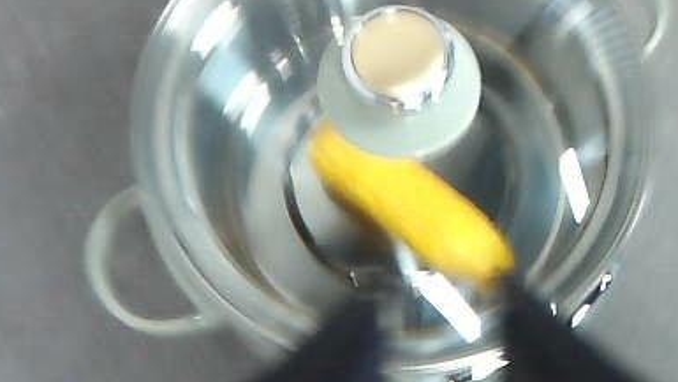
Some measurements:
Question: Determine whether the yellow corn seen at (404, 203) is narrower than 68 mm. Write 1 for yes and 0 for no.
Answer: 1

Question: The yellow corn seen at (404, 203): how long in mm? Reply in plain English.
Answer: Probably 124 mm.

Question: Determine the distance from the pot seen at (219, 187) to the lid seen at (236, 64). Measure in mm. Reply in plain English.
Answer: About 63 mm.

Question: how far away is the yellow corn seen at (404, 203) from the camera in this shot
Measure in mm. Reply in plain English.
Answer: Estimated at 412 mm.

